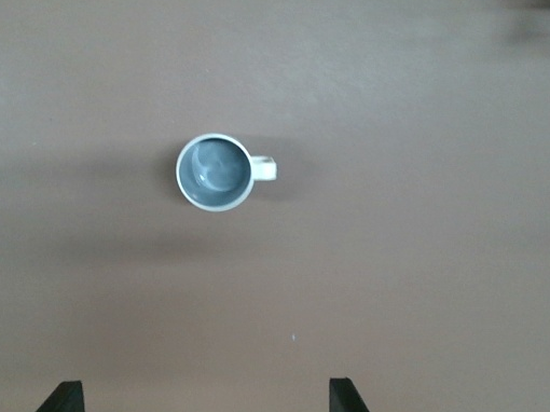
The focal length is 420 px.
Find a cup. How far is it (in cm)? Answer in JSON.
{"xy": [215, 173], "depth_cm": 53.5}
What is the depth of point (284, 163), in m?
0.533
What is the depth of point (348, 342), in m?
0.602
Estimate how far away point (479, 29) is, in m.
0.481
